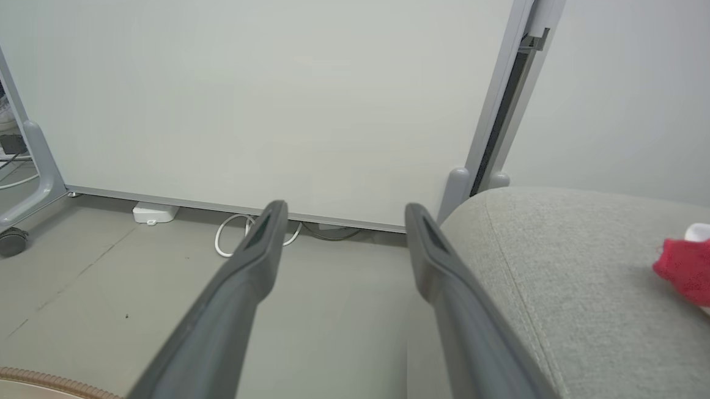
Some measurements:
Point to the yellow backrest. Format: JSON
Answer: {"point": null}
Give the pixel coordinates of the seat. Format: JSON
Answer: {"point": [572, 271]}
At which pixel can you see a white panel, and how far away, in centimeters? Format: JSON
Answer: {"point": [234, 88], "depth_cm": 56.1}
